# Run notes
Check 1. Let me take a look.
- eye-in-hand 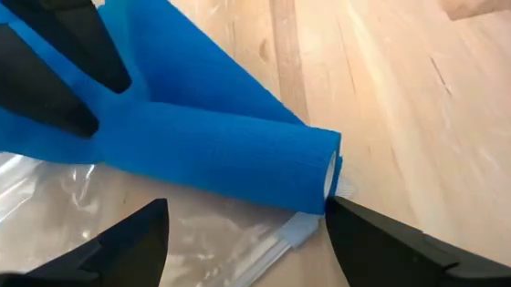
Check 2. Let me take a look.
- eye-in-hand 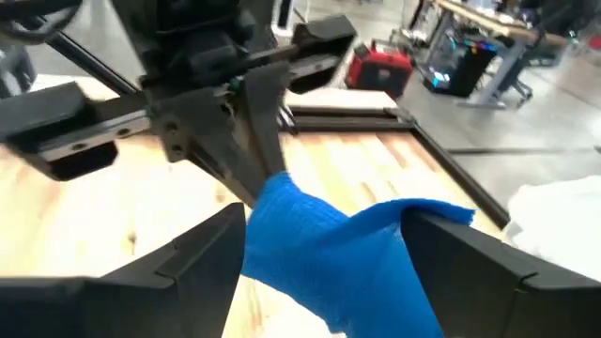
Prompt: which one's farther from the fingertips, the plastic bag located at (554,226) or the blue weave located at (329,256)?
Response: The plastic bag.

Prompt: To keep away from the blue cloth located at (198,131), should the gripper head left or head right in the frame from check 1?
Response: Right.

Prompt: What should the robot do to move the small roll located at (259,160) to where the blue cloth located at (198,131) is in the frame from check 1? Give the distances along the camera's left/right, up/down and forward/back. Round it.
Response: 2 cm left / 1 cm up / 1 cm forward.

